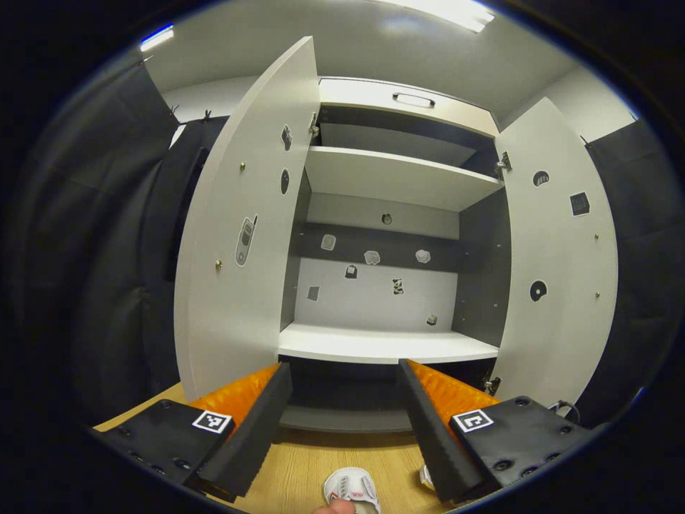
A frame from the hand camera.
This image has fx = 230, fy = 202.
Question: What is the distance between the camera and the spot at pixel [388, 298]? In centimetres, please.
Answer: Around 64.5 centimetres

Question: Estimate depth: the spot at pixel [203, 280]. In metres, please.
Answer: Around 0.137 metres

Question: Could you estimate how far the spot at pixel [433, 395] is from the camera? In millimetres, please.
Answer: Around 94 millimetres

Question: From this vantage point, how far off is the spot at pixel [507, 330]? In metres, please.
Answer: Around 0.361 metres

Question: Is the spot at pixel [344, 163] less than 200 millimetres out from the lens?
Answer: Nope

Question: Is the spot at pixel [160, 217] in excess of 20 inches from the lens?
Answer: Yep

